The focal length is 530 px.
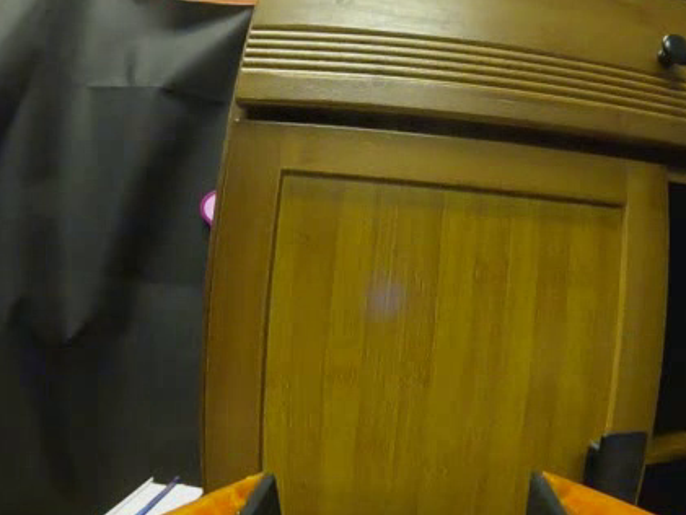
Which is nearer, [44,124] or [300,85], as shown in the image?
[300,85]

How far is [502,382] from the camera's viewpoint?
10.32 inches

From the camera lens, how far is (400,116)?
10.85 inches

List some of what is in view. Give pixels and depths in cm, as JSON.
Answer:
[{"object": "brown wooden double-door shoe cabinet", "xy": [510, 69], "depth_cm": 27.7}]

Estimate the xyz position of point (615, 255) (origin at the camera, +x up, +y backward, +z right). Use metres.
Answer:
(0.001, -0.266, 0.153)

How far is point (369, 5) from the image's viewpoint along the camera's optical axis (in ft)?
0.936

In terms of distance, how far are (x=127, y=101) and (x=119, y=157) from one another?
0.088 metres

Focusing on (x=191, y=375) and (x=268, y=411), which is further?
(x=191, y=375)

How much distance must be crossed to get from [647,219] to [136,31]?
2.292 feet

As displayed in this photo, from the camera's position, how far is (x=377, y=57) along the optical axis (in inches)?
10.95

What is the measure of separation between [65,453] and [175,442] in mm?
164

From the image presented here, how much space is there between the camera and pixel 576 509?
11.6 cm

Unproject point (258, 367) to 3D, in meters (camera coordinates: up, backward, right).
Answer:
(-0.064, -0.260, -0.044)

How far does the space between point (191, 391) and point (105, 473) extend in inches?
8.16

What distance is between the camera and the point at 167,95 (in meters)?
0.650

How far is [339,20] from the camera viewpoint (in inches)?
11.16

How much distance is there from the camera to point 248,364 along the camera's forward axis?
26.1cm

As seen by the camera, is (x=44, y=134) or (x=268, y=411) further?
(x=44, y=134)
